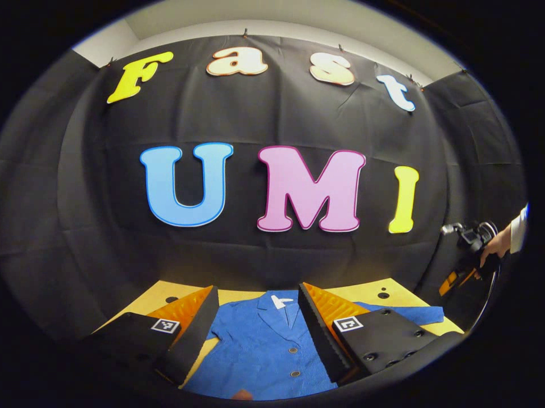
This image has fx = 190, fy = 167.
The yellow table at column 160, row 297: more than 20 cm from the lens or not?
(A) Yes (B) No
(A)
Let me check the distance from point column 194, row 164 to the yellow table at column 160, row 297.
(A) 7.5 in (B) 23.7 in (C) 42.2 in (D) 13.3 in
(B)
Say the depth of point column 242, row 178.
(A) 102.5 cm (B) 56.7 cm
(B)
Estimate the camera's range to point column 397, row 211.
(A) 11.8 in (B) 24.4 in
(B)
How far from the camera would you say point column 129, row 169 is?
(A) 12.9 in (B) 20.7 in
(B)
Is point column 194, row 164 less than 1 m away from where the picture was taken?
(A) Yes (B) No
(A)
